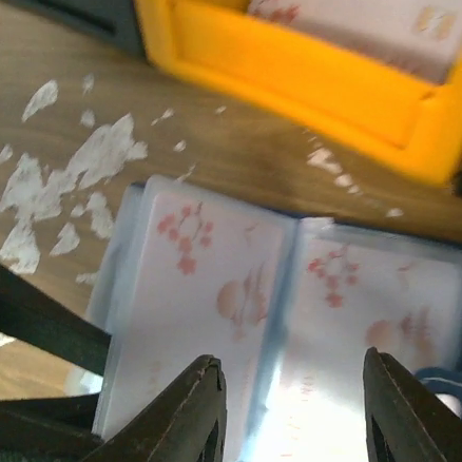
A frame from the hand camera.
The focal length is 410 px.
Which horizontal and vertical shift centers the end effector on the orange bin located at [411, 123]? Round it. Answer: 3 centimeters to the right and 5 centimeters up, then it's aligned.
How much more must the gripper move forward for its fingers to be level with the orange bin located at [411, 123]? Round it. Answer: Approximately 4 centimeters.
